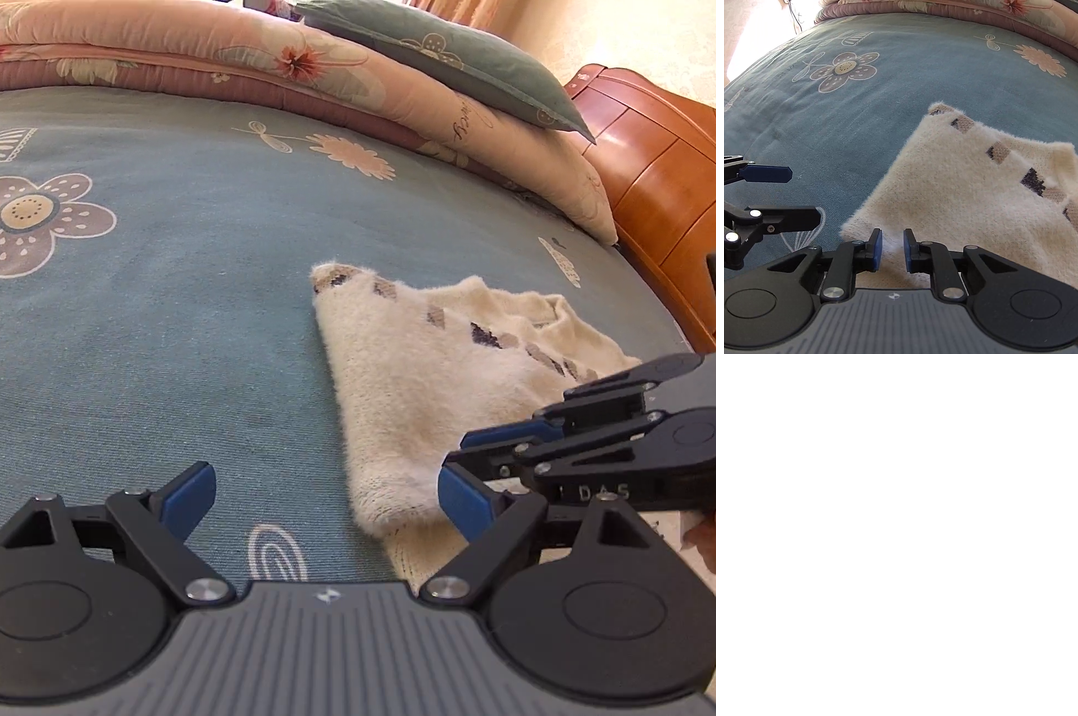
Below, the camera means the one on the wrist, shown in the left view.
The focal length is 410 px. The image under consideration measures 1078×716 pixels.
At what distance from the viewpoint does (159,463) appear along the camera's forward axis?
7.10 inches

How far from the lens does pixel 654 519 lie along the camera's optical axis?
289 millimetres

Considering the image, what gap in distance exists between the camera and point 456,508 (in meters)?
0.12

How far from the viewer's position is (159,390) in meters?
0.21

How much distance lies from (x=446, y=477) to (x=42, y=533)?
0.12m

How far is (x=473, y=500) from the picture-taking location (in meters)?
0.11

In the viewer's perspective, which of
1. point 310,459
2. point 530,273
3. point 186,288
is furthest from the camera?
point 530,273

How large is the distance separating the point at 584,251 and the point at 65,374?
941 mm

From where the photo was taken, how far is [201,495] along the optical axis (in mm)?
122

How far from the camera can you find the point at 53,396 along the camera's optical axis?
176mm

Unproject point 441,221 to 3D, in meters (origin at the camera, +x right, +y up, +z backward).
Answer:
(0.115, 0.186, -0.531)

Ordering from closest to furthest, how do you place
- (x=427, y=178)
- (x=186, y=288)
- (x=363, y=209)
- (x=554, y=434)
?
1. (x=554, y=434)
2. (x=186, y=288)
3. (x=363, y=209)
4. (x=427, y=178)

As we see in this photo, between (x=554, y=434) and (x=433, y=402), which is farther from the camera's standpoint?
(x=433, y=402)

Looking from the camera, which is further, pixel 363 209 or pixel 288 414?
pixel 363 209

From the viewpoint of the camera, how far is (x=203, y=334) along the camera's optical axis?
24.5 cm

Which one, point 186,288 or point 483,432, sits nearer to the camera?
point 483,432

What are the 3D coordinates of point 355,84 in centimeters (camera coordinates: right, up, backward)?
(0.5, 48.2, -61.0)

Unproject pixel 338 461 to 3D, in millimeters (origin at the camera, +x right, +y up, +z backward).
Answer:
(-11, -58, -225)

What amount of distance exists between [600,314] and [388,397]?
19.24 inches

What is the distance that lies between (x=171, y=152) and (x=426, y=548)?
1.520 ft

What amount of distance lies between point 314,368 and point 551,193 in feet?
2.75

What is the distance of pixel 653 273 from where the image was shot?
2.952ft

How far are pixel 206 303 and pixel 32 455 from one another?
0.15 metres
